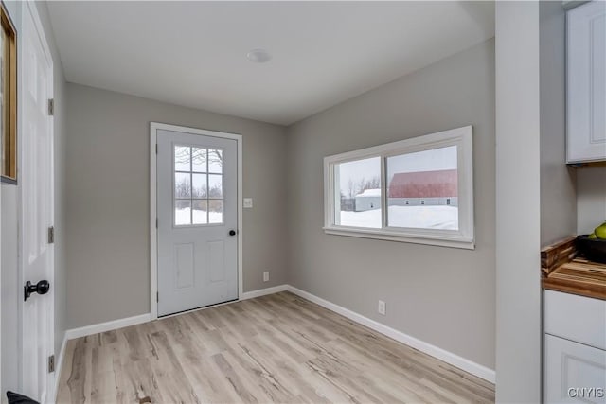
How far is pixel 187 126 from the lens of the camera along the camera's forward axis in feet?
11.0

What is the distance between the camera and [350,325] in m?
2.95

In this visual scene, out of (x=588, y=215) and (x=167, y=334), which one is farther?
(x=167, y=334)

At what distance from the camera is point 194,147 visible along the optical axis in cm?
341

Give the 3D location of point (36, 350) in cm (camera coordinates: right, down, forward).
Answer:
(-130, 73, 142)

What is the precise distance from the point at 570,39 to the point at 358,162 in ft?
6.16

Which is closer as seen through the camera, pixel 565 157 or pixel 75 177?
pixel 565 157

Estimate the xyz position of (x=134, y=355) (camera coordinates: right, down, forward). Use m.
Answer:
(-1.39, 1.27, 2.41)

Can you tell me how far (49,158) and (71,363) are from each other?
1624 millimetres

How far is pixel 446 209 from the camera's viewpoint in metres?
2.32

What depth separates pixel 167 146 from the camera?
322 centimetres

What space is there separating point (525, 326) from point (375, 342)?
5.11 ft

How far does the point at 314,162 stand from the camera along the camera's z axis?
365 centimetres

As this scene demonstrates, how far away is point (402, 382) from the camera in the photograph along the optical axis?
2.01 meters

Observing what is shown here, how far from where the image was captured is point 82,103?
109 inches

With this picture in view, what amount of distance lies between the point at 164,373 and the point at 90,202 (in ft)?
5.70

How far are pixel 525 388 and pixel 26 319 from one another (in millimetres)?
2120

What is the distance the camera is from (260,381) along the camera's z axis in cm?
205

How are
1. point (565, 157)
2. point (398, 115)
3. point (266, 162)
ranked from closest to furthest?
point (565, 157) < point (398, 115) < point (266, 162)

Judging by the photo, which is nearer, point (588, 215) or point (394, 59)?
point (588, 215)

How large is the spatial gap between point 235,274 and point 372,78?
275 centimetres

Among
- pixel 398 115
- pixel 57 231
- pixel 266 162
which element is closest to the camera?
pixel 57 231

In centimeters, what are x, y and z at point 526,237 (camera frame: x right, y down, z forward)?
(95, 15, 124)
